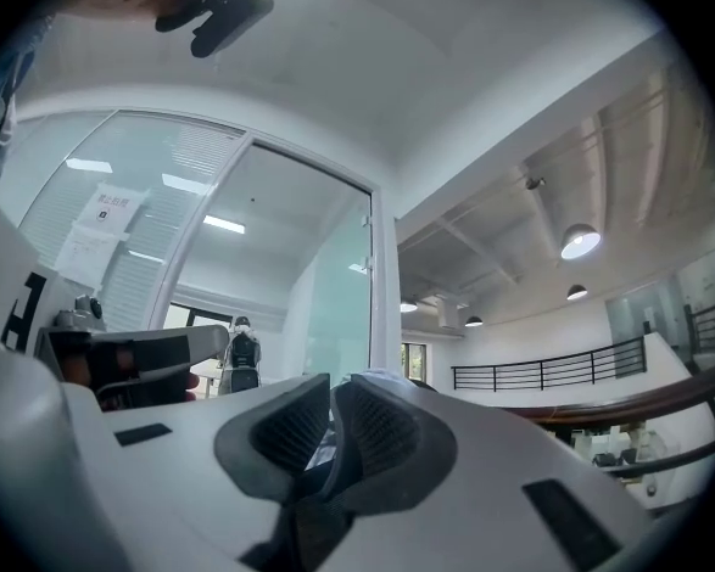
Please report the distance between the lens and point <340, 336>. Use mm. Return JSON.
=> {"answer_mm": 1126}
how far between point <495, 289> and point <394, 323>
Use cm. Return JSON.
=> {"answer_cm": 594.4}
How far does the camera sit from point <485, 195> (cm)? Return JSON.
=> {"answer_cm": 241.1}
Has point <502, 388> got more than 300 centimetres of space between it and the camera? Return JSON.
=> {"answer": true}
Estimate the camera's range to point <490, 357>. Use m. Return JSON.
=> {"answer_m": 4.953}
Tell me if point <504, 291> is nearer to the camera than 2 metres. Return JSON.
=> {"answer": false}
